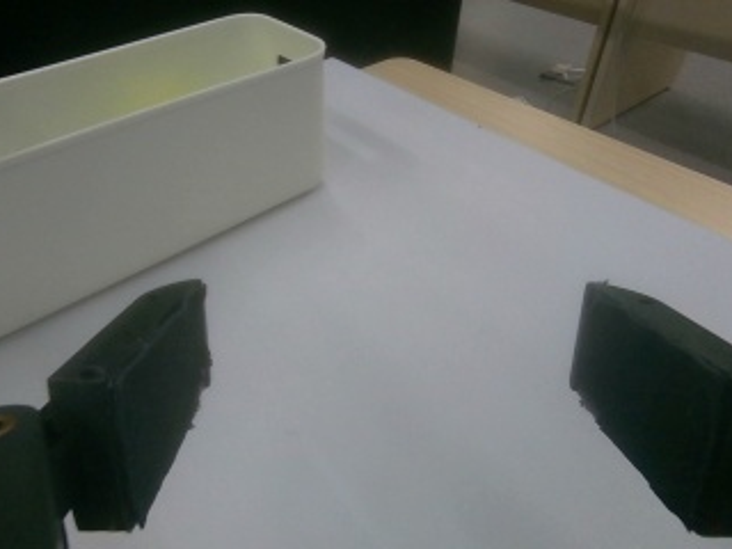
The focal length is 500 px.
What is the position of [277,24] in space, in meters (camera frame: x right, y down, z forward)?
(-0.058, -0.166, 0.326)

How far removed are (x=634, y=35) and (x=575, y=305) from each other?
1582 mm

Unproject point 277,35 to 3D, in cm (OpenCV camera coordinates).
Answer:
(-5.9, -16.0, 33.0)

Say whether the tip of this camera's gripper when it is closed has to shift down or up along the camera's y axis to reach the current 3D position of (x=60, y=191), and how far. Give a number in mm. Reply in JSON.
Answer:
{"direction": "up", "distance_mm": 46}

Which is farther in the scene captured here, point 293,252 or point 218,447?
point 293,252

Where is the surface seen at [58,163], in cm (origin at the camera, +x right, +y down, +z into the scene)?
(-14.2, -5.1, 22.3)

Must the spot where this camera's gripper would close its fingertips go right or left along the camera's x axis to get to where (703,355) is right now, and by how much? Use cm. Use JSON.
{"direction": "right", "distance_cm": 4.3}

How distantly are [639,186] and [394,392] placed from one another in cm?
27.9

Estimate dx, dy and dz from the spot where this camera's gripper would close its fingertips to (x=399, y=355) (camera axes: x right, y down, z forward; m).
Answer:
(0.013, 0.034, 0.139)

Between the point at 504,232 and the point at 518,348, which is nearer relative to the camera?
the point at 518,348

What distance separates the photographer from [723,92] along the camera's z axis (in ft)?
6.288

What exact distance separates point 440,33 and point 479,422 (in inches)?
51.04

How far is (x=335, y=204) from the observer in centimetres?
33.8

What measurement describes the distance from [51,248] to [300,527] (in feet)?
0.594

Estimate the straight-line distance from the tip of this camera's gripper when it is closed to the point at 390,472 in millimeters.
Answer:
124

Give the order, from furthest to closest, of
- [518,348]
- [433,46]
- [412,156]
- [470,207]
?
[433,46]
[412,156]
[470,207]
[518,348]

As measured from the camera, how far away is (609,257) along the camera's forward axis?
301mm

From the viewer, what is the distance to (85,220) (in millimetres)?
247

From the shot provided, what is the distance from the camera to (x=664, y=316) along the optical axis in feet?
0.273

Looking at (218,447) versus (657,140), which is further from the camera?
(657,140)

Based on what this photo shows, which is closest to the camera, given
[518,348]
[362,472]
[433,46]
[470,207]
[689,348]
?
[689,348]

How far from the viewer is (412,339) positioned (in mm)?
259

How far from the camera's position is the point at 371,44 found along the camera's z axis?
1222 mm

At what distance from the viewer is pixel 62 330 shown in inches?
10.32

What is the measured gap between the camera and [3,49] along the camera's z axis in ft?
2.564

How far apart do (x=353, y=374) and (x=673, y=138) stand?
6.094 ft

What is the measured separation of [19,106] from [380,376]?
10.01 inches
